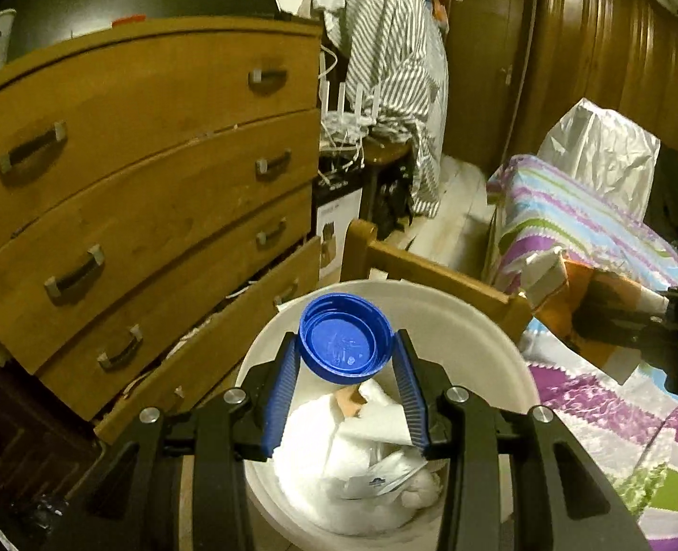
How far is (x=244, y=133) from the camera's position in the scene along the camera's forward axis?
47.8cm

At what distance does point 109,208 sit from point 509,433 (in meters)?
0.46

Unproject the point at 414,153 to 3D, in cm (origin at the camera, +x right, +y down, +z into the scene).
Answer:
(29.6, -48.2, 106.5)

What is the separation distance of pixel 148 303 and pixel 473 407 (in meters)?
0.53

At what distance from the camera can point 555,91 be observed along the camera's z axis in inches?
49.20

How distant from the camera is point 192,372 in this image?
59.0 cm

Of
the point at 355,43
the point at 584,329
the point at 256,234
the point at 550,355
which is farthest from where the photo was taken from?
the point at 355,43

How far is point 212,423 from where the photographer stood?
64mm

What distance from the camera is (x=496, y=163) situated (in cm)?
219.2

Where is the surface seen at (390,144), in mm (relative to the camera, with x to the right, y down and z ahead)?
(196, -504, 1041)

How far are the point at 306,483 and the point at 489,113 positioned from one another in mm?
2685

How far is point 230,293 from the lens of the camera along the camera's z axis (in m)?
0.66

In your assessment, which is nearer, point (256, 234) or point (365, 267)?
point (365, 267)

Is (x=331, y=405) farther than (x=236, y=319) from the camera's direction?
No

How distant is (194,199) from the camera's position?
44.6cm

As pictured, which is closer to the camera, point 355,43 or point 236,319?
point 236,319

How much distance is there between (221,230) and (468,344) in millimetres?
488

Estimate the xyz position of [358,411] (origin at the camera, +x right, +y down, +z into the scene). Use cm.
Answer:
(2.3, 17.5, 34.6)

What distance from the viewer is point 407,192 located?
1167 millimetres

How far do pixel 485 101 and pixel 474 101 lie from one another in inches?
3.68

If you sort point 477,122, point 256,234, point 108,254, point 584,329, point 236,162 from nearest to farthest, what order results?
point 584,329
point 108,254
point 236,162
point 256,234
point 477,122

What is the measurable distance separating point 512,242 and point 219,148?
0.59 m

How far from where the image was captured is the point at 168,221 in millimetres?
414
